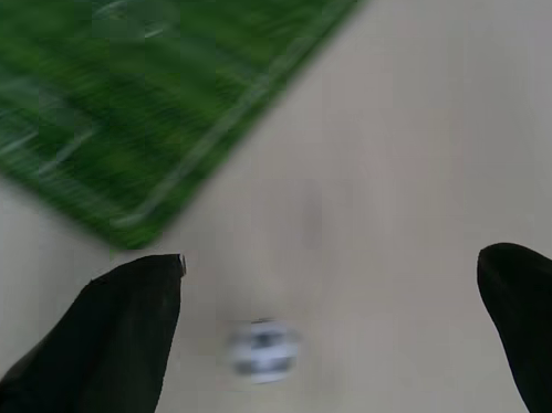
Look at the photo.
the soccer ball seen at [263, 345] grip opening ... 25 millimeters.
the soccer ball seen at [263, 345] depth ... 165 millimeters.
